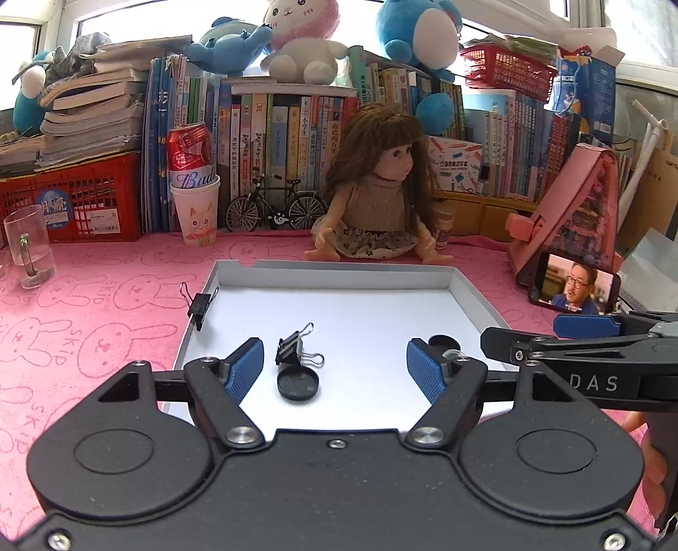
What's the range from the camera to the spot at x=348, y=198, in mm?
467 mm
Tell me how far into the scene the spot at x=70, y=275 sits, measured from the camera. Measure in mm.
338 mm
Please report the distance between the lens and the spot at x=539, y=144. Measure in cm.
57.5 cm
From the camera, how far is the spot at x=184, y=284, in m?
0.364 m
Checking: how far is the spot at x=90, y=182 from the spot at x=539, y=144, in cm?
90.9 cm
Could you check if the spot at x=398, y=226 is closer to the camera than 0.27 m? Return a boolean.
False
